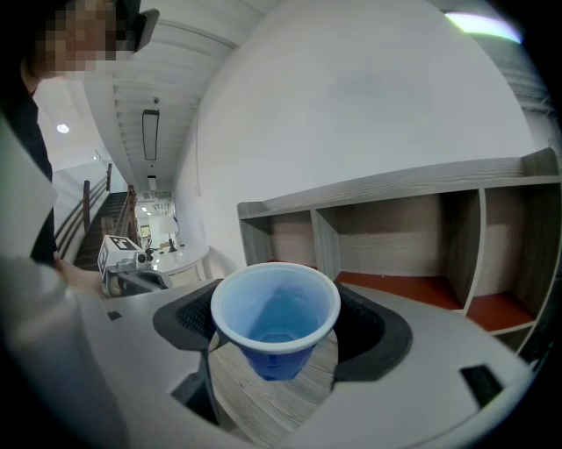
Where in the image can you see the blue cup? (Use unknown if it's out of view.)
(275,320)

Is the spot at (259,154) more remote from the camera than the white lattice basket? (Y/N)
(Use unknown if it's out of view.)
unknown

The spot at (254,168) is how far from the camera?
599 millimetres

